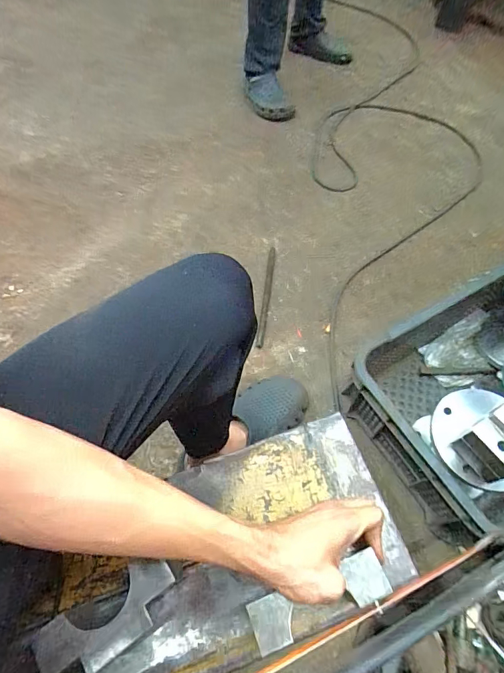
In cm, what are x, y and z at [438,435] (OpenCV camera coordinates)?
(31.1, 16.5, 63.9)

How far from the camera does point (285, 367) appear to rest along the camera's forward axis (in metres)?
0.86

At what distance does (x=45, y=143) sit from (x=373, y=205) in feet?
3.46

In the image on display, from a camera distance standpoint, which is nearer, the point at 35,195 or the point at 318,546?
the point at 318,546

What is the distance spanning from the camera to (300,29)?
1497 mm

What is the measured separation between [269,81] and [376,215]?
24.96 inches

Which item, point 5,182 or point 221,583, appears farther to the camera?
point 5,182

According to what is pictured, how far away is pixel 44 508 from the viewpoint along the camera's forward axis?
25.2 cm

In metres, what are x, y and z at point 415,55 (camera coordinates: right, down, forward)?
(0.651, -1.120, 1.524)

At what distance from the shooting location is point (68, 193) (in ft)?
3.71

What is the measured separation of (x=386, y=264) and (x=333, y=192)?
286 millimetres

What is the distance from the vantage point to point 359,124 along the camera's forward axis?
4.282ft

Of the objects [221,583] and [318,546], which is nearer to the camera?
[318,546]

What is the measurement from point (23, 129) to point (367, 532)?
1.52 meters

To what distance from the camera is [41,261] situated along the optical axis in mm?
1039

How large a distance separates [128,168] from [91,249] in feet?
1.12

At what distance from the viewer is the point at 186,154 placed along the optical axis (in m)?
1.18

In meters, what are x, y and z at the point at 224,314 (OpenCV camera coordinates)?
(-0.026, -0.021, 0.364)

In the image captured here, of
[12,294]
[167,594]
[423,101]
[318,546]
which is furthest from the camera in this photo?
[423,101]

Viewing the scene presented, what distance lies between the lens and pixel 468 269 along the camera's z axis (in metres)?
1.02

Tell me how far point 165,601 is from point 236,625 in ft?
0.26

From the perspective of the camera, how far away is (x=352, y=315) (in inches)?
36.52

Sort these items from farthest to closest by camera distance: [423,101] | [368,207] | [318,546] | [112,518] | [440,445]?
1. [423,101]
2. [368,207]
3. [440,445]
4. [318,546]
5. [112,518]
